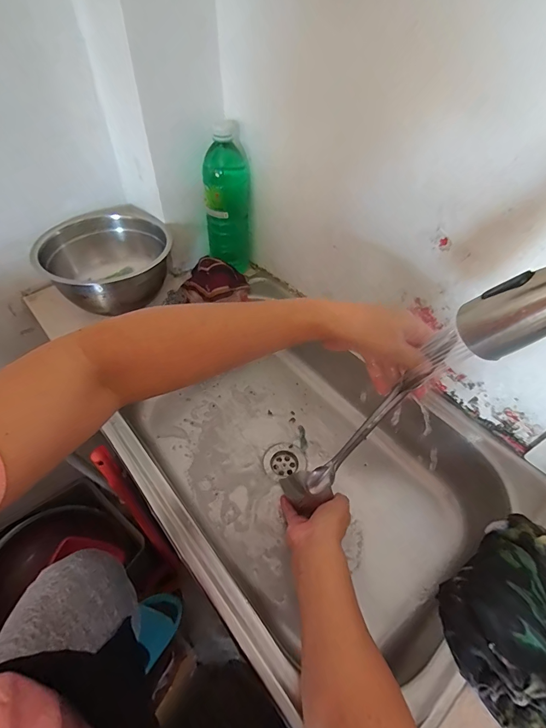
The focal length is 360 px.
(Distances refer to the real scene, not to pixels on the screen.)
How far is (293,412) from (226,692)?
81.2 cm

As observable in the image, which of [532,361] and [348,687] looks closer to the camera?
[348,687]

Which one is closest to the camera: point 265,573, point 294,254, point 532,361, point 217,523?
point 532,361

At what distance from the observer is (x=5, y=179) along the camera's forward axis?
2.498 feet

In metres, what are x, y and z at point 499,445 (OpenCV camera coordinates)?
(0.307, 0.111, 0.490)

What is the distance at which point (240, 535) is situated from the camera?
0.52 m

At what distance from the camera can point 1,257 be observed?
0.62 meters

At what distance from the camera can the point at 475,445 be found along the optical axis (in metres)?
0.49

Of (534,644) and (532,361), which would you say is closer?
(534,644)

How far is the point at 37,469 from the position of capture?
0.26 m

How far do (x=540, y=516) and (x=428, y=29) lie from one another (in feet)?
1.85

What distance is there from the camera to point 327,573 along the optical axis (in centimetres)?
37.4

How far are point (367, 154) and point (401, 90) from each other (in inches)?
2.93

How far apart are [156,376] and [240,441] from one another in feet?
1.12

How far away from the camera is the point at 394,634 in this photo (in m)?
0.43

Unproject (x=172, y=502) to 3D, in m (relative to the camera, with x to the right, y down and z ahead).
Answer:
(-0.124, 0.170, 0.444)

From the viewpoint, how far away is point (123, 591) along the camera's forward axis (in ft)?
1.46

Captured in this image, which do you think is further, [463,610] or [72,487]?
[72,487]

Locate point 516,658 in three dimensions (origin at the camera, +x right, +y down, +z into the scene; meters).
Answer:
(0.220, 0.266, 0.326)

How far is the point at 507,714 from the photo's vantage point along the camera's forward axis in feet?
1.03

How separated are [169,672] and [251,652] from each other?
0.55 metres

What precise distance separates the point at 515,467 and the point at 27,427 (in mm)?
538

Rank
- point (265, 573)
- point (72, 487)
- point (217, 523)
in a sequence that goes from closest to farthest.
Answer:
1. point (265, 573)
2. point (217, 523)
3. point (72, 487)
